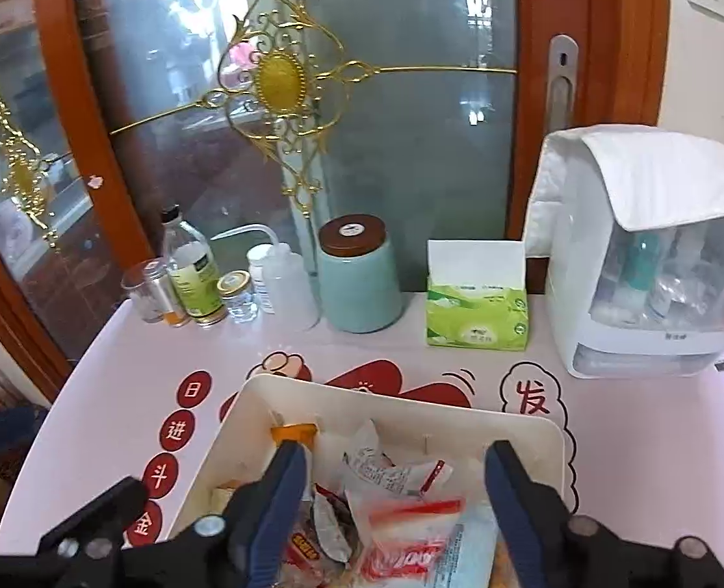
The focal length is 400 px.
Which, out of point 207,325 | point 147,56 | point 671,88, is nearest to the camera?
point 671,88

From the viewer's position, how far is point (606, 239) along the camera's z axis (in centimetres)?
30.4

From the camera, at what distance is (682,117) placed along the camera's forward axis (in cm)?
34.8

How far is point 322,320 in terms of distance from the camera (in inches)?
22.56

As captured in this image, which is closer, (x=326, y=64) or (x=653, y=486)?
(x=653, y=486)

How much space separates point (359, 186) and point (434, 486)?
0.399 m

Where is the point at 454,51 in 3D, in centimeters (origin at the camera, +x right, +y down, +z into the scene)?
(10.2, -29.6, 40.5)

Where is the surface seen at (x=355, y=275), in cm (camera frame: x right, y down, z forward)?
(-0.8, -2.2, 48.3)

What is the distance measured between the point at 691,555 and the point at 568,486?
34.4cm

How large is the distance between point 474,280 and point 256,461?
0.335 metres

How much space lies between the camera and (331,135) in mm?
498

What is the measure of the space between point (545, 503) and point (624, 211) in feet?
0.906

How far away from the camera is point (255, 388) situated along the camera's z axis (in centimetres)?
39.3

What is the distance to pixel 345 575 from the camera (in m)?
0.273

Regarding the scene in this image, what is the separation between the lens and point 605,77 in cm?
35.8

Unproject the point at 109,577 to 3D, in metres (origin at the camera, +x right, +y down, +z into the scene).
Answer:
(-0.053, 0.054, 0.053)

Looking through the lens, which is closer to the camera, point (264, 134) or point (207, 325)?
point (264, 134)

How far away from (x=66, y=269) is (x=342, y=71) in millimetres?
779

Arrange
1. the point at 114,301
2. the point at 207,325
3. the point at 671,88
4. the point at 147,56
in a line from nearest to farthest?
the point at 671,88, the point at 147,56, the point at 207,325, the point at 114,301

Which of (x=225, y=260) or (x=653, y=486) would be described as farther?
(x=225, y=260)

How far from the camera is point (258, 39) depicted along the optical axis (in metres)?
0.414

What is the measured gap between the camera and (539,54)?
0.373m

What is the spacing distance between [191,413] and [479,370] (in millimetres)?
375
